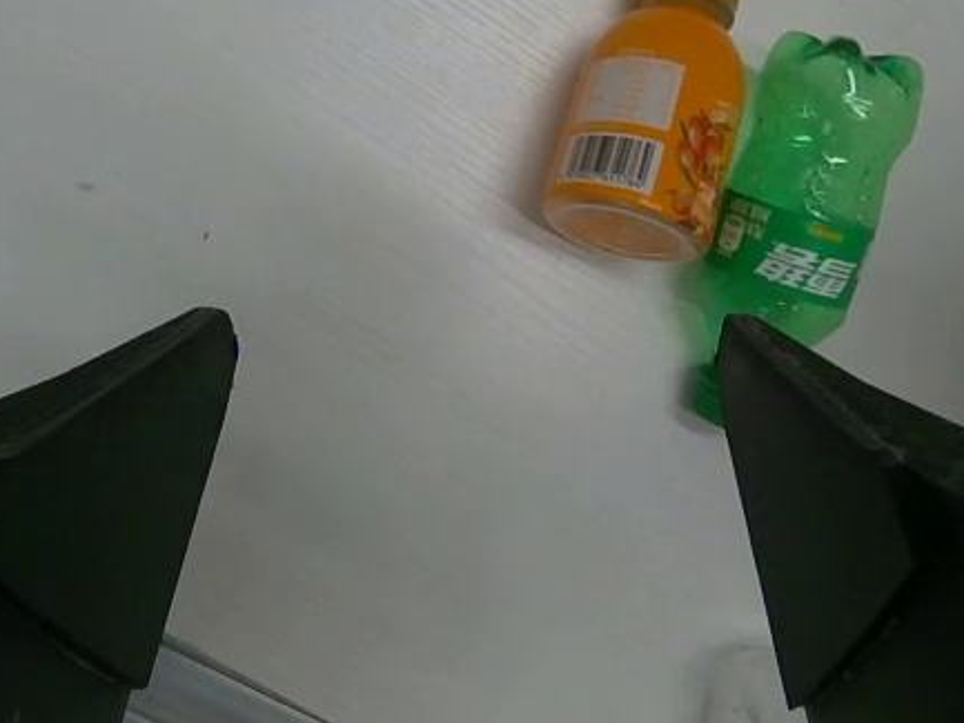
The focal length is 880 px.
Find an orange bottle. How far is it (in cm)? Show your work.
Location: (655, 119)
Opposite edges: (579, 81), (737, 120)
Apparent span = √((737 - 579)² + (120 - 81)²) = 163 px
Actual span ≈ 5.9 cm
Depth = focal length · actual span / apparent span = 880 · 5.9 / 163 = 31.9 cm
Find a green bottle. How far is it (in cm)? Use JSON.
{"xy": [838, 112], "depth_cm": 32.2}
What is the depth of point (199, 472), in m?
0.138
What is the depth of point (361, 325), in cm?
35.4
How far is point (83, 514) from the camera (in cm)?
9.9
